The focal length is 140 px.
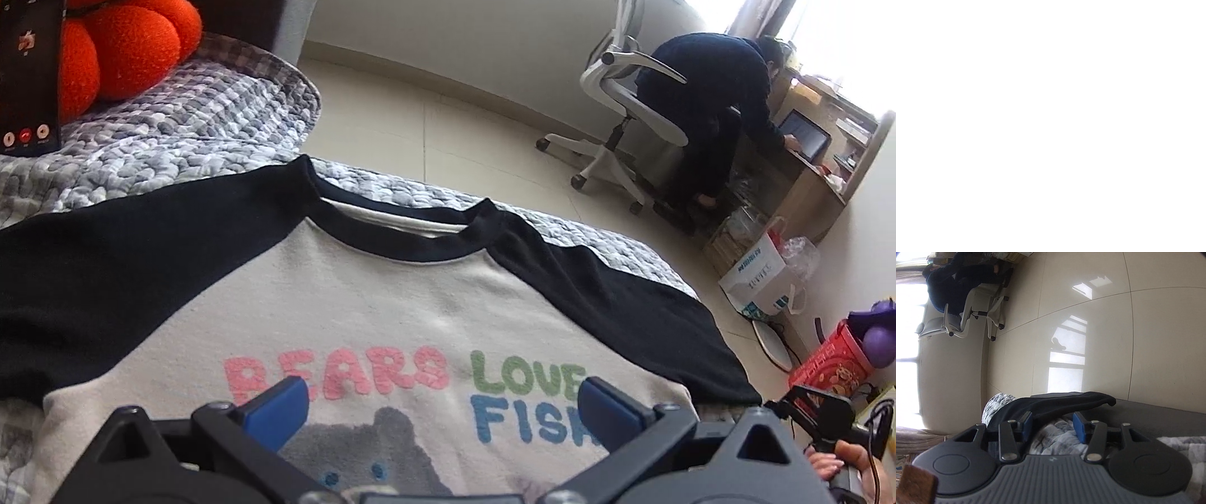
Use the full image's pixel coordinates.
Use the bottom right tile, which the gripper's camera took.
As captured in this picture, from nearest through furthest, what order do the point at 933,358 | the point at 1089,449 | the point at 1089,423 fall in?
the point at 1089,449
the point at 1089,423
the point at 933,358

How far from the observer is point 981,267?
1.09m

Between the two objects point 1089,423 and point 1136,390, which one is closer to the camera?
point 1089,423

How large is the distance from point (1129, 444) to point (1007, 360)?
129.0cm

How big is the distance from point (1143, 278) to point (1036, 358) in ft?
2.32

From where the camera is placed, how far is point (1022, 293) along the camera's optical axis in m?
1.05

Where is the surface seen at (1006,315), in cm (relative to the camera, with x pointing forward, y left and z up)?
(134.5, 47.7, 67.6)

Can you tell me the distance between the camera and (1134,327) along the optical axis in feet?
1.25

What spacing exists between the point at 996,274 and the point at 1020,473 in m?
1.88

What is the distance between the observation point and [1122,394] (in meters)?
0.42

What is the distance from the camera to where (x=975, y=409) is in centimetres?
189.8

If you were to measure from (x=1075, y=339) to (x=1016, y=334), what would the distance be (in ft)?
2.18

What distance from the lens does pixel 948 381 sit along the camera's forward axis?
5.303 ft

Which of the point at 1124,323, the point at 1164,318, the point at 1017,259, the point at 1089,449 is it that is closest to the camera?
the point at 1089,449

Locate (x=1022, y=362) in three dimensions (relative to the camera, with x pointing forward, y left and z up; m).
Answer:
(1.008, 0.211, 0.126)

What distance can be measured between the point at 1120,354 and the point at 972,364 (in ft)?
6.36

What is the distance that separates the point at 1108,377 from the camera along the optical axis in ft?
1.54

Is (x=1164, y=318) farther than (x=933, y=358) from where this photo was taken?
No

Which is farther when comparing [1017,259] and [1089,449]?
[1017,259]

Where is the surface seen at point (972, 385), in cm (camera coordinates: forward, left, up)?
(184.4, 114.0, -7.8)

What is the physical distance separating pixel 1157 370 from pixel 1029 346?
0.76 metres

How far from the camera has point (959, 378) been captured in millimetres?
1719

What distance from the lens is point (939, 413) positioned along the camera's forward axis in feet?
5.09
